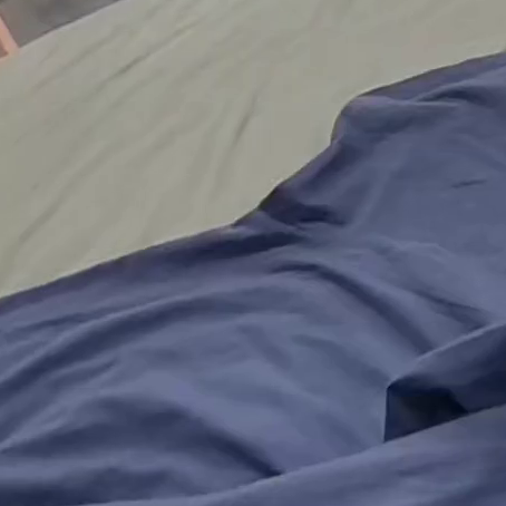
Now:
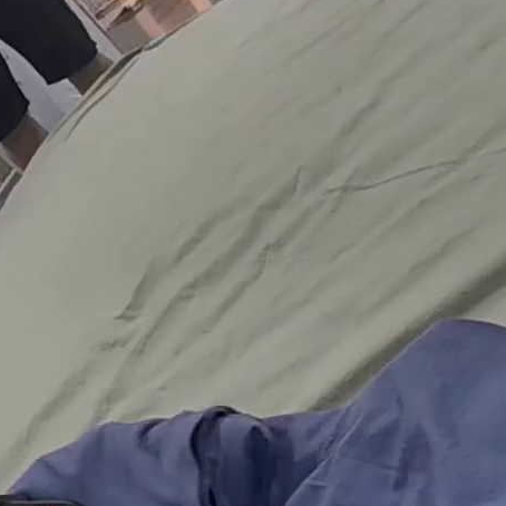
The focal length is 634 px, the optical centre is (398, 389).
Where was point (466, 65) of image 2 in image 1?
[140, 167]
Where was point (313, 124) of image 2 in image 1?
[5, 224]
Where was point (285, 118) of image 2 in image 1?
out of view
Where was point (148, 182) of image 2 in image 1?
out of view
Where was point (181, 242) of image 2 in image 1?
out of view
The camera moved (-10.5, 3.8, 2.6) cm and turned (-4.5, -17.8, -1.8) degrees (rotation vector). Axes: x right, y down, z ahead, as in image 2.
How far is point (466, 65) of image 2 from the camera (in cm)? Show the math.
Match in image 1: (140, 167)
Lens distortion: too large to triangulate
Depth by eye ≈ 45.9 cm
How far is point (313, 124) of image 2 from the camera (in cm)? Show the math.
Match in image 1: (5, 224)
Lens distortion: too large to triangulate
Depth by eye ≈ 51.7 cm
